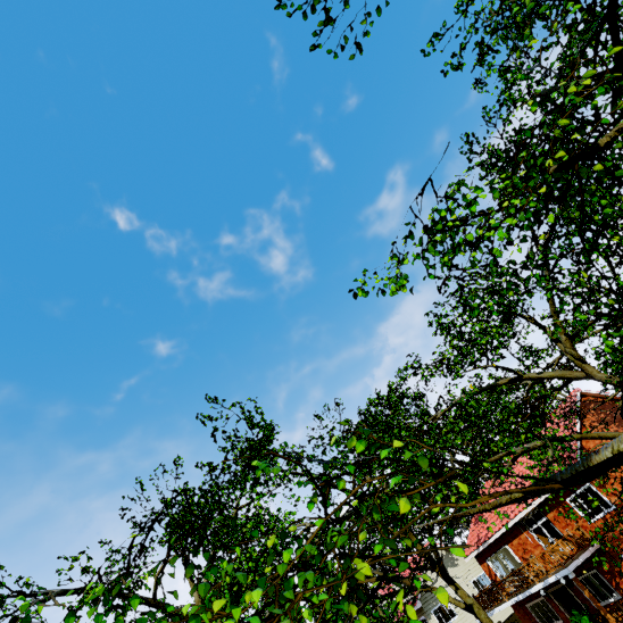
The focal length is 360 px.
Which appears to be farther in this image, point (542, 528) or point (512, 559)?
point (512, 559)

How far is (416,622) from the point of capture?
92.3 inches

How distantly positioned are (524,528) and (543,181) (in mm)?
25862

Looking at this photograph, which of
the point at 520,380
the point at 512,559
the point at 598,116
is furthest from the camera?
the point at 512,559

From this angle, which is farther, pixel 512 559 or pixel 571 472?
pixel 512 559

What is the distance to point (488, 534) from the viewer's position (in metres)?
25.0

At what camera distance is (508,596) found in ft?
70.4

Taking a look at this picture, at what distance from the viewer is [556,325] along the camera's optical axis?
23.2 ft

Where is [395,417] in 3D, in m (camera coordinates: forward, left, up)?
(18.31, -4.13, -5.38)

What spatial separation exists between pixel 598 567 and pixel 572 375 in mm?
14625

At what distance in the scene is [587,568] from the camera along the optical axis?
20.3 m

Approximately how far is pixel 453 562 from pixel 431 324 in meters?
33.5

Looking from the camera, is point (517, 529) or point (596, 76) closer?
point (596, 76)

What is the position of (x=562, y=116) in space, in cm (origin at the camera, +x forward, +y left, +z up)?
(539, -352, 274)

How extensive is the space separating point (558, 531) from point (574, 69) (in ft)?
82.7

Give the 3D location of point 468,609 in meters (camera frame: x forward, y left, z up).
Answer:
(15.77, -6.80, -13.03)

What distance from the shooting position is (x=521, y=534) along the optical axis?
2345 cm

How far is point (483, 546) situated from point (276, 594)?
29603 millimetres

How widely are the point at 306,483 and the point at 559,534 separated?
91.5 ft

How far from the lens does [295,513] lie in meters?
10.4

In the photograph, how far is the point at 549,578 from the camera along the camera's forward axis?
62.1 ft

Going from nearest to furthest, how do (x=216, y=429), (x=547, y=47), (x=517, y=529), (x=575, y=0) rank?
1. (x=575, y=0)
2. (x=547, y=47)
3. (x=216, y=429)
4. (x=517, y=529)

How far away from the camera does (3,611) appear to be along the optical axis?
343 inches
